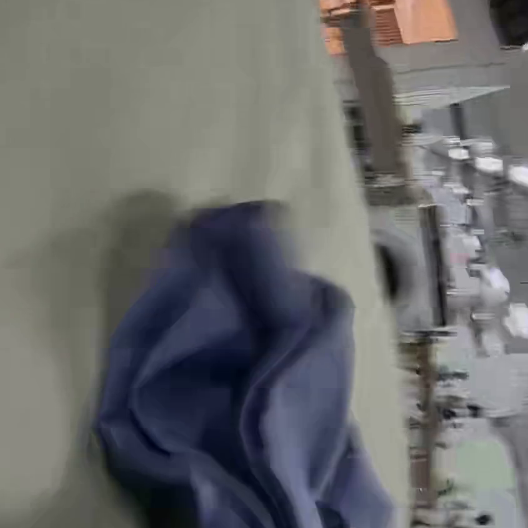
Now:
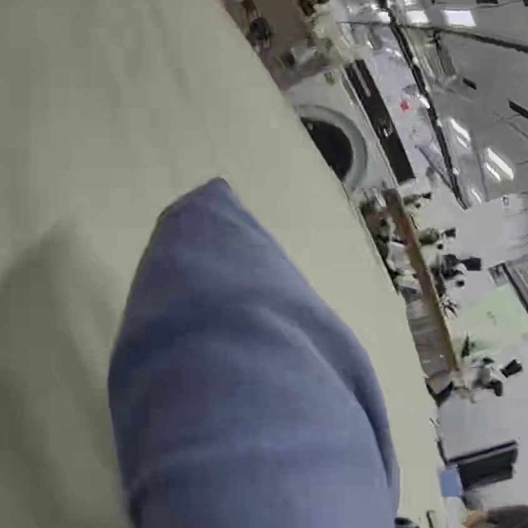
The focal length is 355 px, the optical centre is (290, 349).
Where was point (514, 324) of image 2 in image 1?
[497, 478]
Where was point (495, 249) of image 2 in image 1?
[500, 401]
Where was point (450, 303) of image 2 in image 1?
[442, 442]
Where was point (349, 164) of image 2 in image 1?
[395, 291]
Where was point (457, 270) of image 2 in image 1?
[457, 412]
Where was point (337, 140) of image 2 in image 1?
[392, 265]
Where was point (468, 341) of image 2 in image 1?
[449, 483]
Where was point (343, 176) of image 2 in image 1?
[388, 304]
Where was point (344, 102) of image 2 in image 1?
[413, 239]
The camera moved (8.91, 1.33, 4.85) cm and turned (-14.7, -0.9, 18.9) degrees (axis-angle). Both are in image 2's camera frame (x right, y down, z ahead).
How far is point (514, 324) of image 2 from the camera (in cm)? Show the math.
In image 1: (497, 478)
Lens distortion: too large to triangulate
Depth ≈ 465.7 cm
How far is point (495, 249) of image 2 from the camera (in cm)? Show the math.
In image 1: (500, 401)
Lens distortion: too large to triangulate
Depth ≈ 611.9 cm
